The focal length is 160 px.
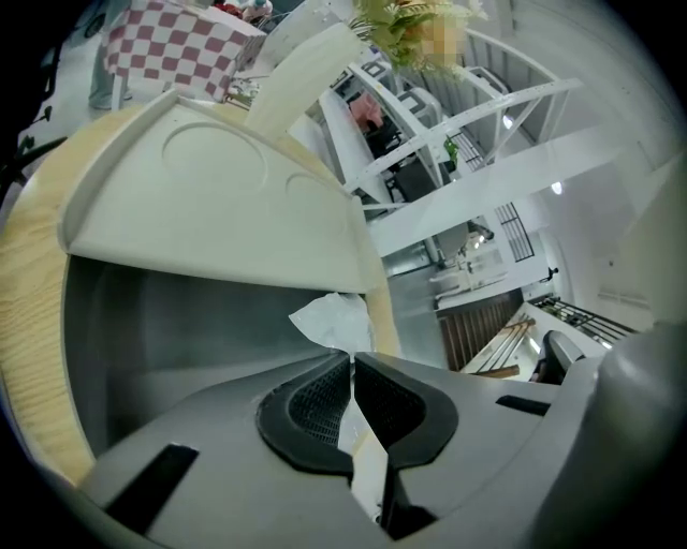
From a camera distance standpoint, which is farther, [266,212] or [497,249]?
[497,249]

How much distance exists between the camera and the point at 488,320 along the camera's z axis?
305.2cm

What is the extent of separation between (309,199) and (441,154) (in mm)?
1055

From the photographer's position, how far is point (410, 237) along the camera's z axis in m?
1.14

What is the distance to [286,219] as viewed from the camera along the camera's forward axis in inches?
4.89

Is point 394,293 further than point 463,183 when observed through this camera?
Yes

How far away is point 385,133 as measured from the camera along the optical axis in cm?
142.4

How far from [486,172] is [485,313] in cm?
365.1

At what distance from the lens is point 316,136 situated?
59.48 inches

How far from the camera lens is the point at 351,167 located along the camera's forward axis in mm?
843

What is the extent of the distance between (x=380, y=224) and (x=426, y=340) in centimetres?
160.2

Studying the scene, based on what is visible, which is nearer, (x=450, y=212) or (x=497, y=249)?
(x=450, y=212)

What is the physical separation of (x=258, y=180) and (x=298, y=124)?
6.684ft

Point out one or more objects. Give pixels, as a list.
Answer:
- lid [214, 204]

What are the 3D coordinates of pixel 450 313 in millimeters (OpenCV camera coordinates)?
(1793, 711, 2536)

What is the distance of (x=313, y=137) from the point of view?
1.47 metres

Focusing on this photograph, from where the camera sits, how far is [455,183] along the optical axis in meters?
0.84

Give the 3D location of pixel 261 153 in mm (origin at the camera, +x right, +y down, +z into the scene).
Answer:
(-77, -107, 117)
